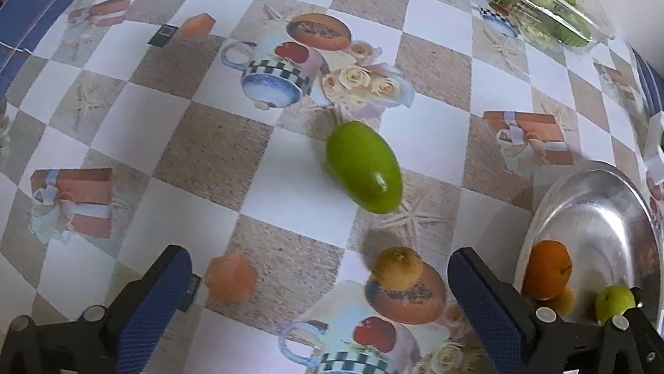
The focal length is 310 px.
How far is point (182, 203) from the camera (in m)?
0.180
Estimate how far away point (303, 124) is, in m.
0.206
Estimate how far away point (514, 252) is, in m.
0.178
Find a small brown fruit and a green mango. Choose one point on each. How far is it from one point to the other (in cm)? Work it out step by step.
Small brown fruit: pixel (397, 267), depth ≈ 15.3 cm
Green mango: pixel (365, 174), depth ≈ 16.4 cm
Difference across the image ≈ 5.2 cm
Depth difference = 16.4 - 15.3 = 1.1 cm
Straight-line distance = √(difference across the image² + depth difference²) = √(5.2² + 1.1²) = 5.3 cm
